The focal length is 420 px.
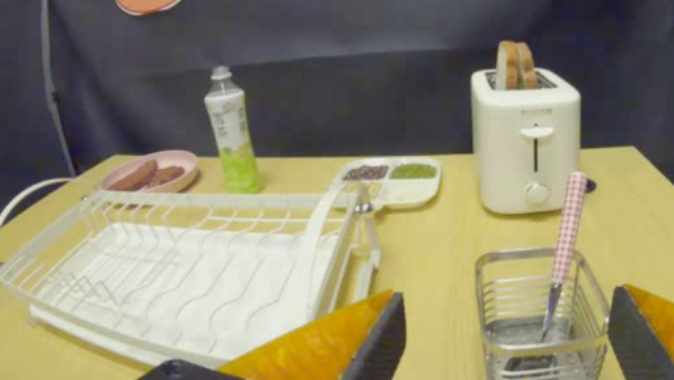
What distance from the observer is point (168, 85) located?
88.3 cm

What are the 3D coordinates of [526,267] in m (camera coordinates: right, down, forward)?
(0.169, 0.087, 0.358)

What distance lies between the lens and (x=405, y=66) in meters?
0.73

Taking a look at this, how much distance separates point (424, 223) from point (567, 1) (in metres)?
0.53

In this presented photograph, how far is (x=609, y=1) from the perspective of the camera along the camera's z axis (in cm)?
57.0

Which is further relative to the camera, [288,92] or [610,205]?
[288,92]

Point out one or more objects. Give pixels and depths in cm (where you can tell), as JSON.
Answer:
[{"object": "wire basket", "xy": [539, 329]}, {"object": "dish rack", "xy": [186, 271], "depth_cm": 43.2}, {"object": "spoon", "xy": [562, 245]}, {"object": "toaster", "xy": [524, 139], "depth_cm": 41.3}]

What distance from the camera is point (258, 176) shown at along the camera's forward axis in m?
0.68

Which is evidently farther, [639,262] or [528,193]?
[528,193]

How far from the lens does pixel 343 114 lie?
0.81 m

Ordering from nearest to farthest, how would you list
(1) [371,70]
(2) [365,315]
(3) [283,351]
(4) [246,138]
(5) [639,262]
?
(3) [283,351] < (2) [365,315] < (5) [639,262] < (4) [246,138] < (1) [371,70]

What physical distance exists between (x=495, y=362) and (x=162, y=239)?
429 millimetres

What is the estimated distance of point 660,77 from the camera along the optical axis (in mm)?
594

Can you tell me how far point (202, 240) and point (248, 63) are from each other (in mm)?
471

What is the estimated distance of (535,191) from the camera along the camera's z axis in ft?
1.42

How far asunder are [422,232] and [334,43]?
18.47 inches

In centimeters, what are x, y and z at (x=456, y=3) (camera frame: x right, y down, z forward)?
(19.2, -37.9, 66.1)

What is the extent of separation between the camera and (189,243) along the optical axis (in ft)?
1.63
